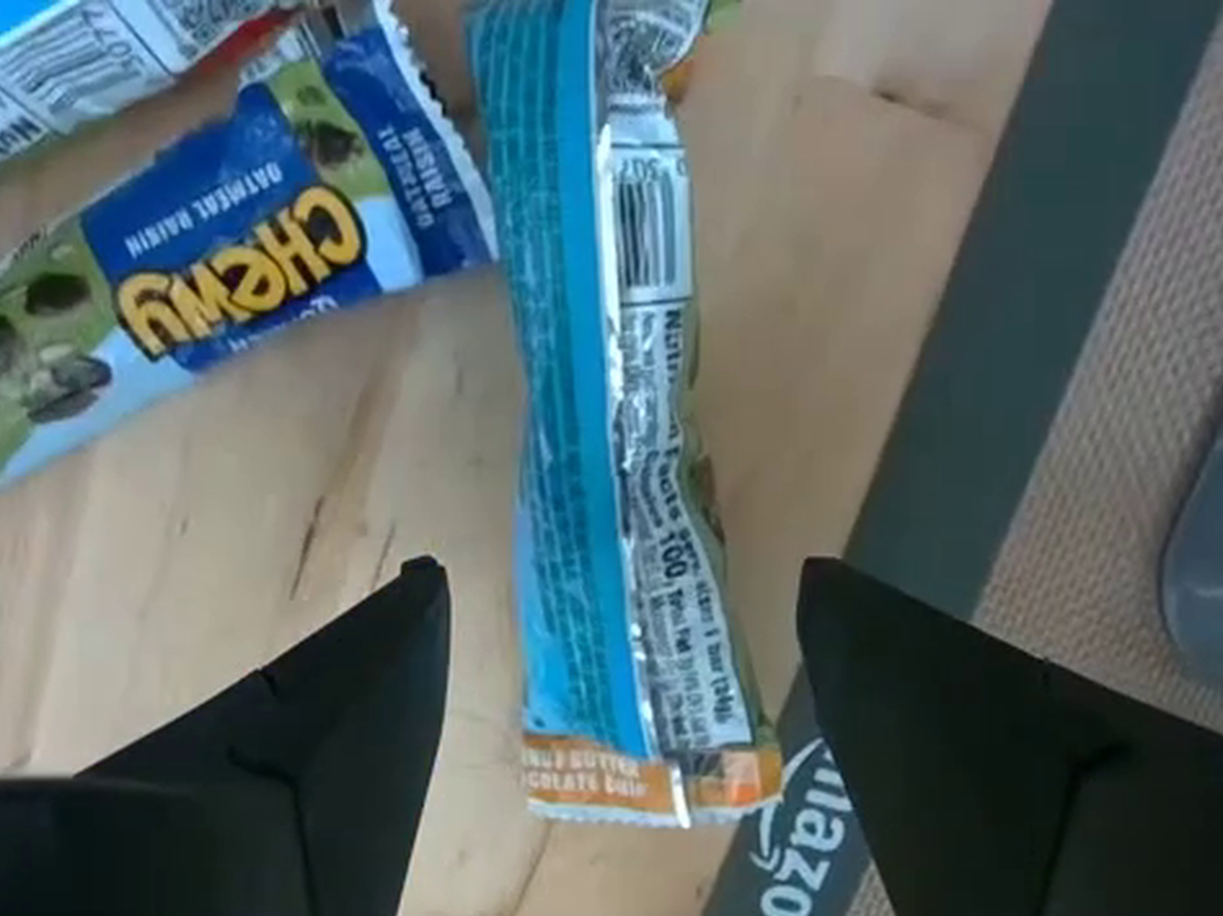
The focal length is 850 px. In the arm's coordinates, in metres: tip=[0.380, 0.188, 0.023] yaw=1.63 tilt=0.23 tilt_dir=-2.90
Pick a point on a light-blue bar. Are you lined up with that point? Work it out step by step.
Light-blue bar: at (621, 443)
Where the gripper would land: (643, 588)
Error right in the picture ~ -0.004 m
Error up in the picture ~ 0.020 m
Picture right, in the arm's axes = (cos(yaw), sin(yaw)) = (cos(1.63), sin(1.63)) = (-0.059, 0.998)
Picture up, in the arm's axes = (-sin(yaw), cos(yaw)) = (-0.998, -0.059)
Move = error right * picture right + error up * picture up = -0.004 * (-0.059, 0.998) + 0.020 * (-0.998, -0.059) = (-0.020, -0.005) m
Target = tip + move = (0.380, 0.188) + (-0.020, -0.005) = (0.360, 0.183) m
Length of the move = sqrt((-0.020)**2 + (-0.005)**2) = 0.021 m
Lined up (within 0.02 m)? 0.021 >= 0.02, so no
